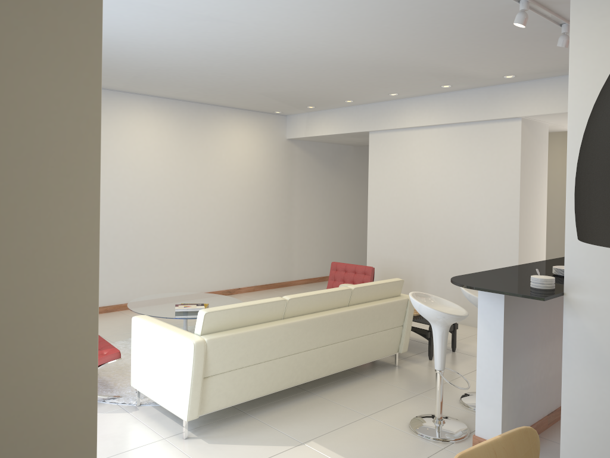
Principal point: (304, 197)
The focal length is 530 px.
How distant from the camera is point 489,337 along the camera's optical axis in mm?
3618

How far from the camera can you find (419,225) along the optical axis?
7.76 m

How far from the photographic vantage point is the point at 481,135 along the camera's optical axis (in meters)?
7.03

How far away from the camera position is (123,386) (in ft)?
15.5

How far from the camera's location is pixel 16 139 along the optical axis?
57.6 inches

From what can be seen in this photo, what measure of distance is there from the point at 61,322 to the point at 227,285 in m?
7.54

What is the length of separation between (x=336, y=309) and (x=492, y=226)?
10.4 ft

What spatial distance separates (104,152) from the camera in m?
7.50

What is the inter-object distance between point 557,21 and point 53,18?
157 inches

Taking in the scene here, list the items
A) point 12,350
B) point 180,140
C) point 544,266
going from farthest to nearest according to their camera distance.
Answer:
point 180,140
point 544,266
point 12,350

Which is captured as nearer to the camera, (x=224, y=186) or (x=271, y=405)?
(x=271, y=405)

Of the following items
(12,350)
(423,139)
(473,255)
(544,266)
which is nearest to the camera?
(12,350)

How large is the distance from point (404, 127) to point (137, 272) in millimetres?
4522

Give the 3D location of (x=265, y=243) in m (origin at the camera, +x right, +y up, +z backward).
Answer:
(-0.71, -0.82, -9.53)

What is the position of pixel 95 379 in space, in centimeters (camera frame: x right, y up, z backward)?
(-65, -56, -162)

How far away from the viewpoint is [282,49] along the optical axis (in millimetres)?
5248

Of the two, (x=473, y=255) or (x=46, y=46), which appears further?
(x=473, y=255)

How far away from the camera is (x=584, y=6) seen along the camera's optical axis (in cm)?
305

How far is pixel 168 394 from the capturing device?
12.7ft

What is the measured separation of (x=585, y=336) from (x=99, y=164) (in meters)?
2.80

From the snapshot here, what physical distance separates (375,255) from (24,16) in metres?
7.28

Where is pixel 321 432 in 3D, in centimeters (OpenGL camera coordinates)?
(13, -174, -392)

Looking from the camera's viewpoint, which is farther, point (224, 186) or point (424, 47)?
point (224, 186)
